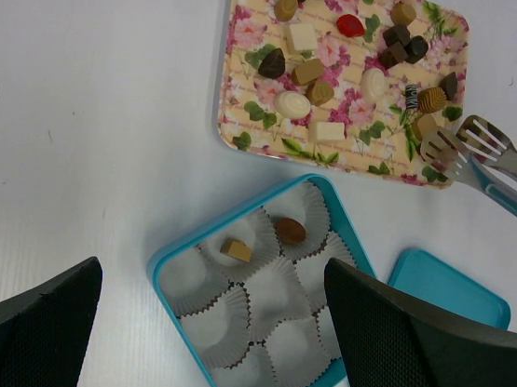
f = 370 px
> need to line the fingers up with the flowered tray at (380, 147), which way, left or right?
right
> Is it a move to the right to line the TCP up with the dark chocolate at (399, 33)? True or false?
true
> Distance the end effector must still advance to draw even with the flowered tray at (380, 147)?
245 millimetres
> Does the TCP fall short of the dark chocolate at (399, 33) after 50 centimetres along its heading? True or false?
false
